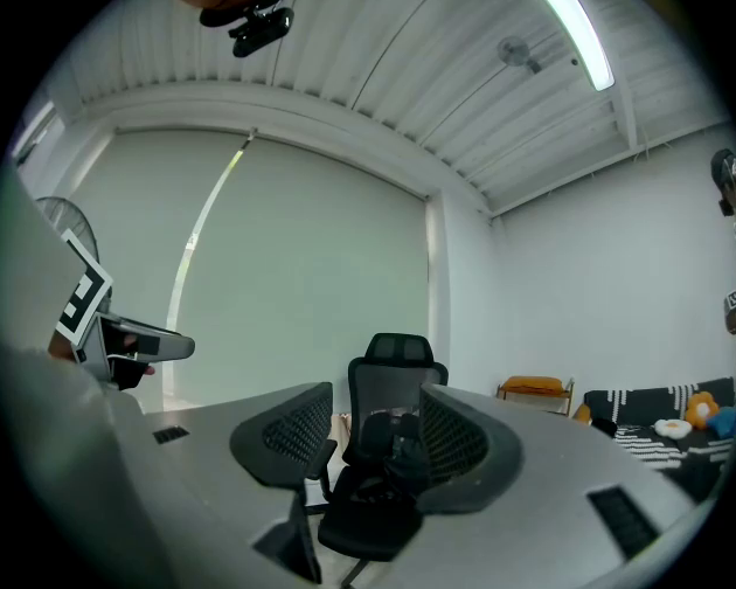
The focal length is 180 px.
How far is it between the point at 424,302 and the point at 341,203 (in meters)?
1.089

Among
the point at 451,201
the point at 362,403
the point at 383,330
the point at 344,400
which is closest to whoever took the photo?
the point at 362,403

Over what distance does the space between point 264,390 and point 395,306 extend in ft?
3.495

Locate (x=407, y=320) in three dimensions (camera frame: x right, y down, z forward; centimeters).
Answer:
(31.8, 21.4, 140.7)

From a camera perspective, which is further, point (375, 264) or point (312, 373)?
point (375, 264)

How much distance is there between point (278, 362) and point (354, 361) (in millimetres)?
447

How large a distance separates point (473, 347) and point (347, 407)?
47.25 inches

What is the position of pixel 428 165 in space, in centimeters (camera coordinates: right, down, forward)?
(60.3, -130.9, 150.7)

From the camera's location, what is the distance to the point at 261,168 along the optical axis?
3.447 ft

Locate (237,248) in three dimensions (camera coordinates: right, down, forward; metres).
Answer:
(-0.797, -0.284, 0.928)

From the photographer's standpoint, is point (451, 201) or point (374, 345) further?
point (451, 201)

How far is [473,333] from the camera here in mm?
1466

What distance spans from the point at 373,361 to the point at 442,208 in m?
1.583

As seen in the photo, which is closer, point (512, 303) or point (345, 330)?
point (345, 330)

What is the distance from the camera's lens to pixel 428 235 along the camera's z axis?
1710mm

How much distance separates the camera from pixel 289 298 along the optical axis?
102.7cm

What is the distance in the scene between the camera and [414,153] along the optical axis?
1428 millimetres

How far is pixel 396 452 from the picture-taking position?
67.2 centimetres

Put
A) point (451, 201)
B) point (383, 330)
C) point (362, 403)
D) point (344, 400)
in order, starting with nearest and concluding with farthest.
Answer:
1. point (362, 403)
2. point (344, 400)
3. point (383, 330)
4. point (451, 201)

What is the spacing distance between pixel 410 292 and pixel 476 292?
0.722 m

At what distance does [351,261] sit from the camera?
1265 millimetres

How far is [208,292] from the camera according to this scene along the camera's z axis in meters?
0.817

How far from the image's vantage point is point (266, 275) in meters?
0.989
